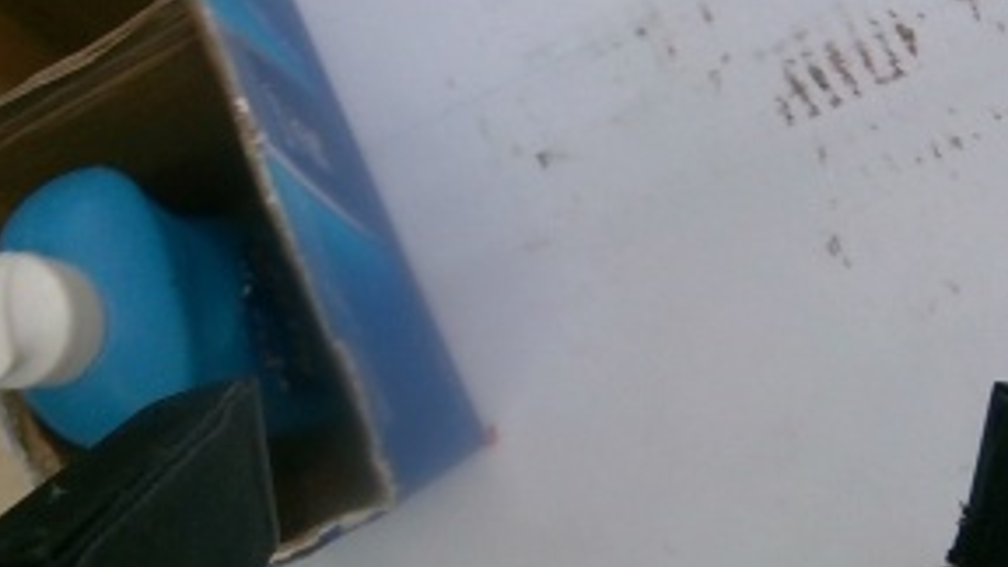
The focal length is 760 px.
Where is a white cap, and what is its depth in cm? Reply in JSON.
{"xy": [19, 320], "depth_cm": 17.2}
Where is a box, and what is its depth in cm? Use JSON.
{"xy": [323, 260], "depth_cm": 22.0}
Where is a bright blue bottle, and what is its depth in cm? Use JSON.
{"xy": [124, 320], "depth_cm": 19.5}
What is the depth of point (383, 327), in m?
0.26
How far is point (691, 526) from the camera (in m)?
0.37
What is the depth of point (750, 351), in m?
0.36
